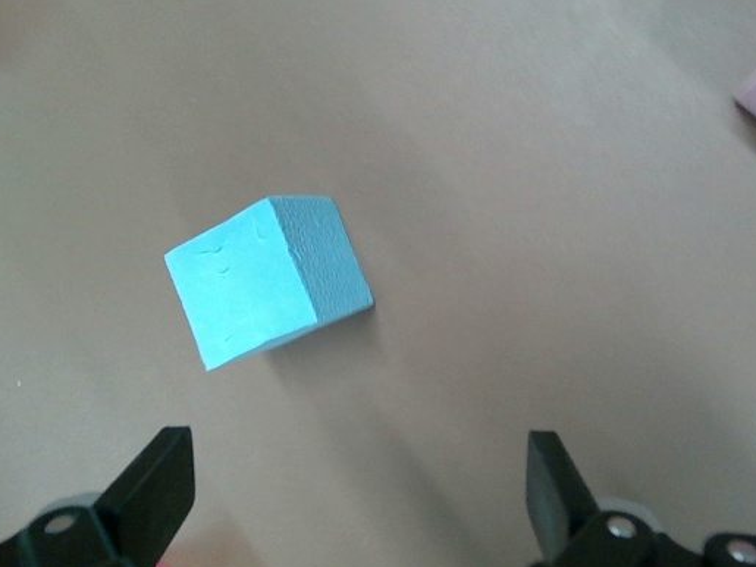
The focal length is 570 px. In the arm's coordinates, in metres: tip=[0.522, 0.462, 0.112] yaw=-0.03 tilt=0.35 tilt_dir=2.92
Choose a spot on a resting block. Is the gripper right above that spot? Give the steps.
Resting block: pixel (273, 273)
Going straight down, the gripper lands at: (461, 347)
Offset right in the picture ≈ -0.067 m
Offset up in the picture ≈ 0.041 m
Picture right, in the arm's axes = (cos(yaw), sin(yaw)) = (cos(-0.03), sin(-0.03)) = (1.000, -0.030)
Picture up, in the arm's axes = (-sin(yaw), cos(yaw)) = (0.030, 1.000)
Move = offset right × picture right + offset up × picture up = -0.067 × (1.000, -0.030) + 0.041 × (0.030, 1.000) = (-0.066, 0.043) m
Target = tip + move = (0.522, 0.462) + (-0.066, 0.043) = (0.456, 0.505) m
Distance to move = √((-0.066)² + 0.043²) = 0.079 m
Lined up (within 0.02 m)? 0.079 ≥ 0.02, so no
